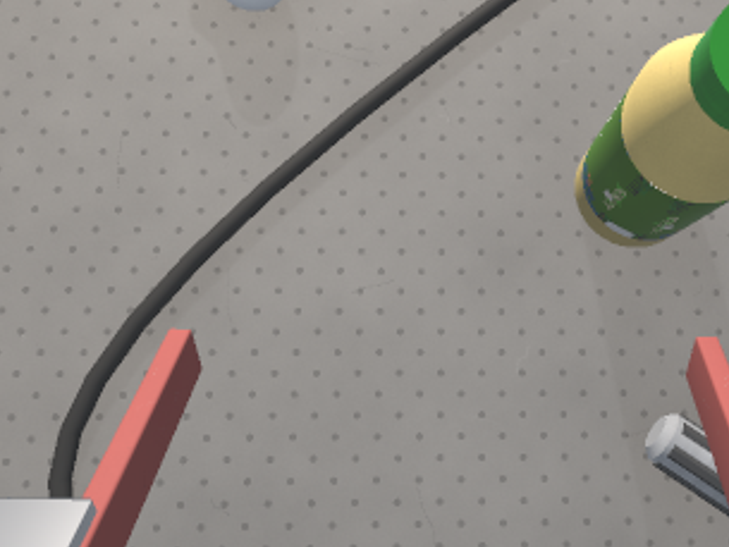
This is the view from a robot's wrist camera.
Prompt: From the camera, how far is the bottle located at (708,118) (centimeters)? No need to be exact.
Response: 16 cm from the camera.

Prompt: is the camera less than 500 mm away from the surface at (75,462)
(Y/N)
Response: Y

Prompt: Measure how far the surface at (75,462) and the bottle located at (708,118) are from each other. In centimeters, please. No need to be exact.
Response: Looks like 23 cm.

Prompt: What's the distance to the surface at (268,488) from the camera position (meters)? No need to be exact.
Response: Around 0.25 m.

